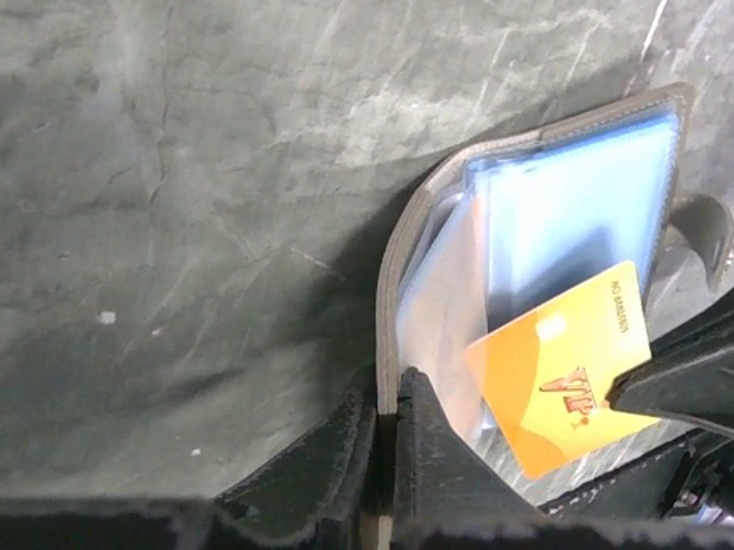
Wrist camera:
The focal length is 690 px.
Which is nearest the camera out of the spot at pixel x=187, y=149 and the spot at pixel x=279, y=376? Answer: the spot at pixel x=187, y=149
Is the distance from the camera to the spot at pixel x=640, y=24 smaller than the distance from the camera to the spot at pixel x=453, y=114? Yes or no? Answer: no
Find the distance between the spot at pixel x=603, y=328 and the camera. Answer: about 0.206 m
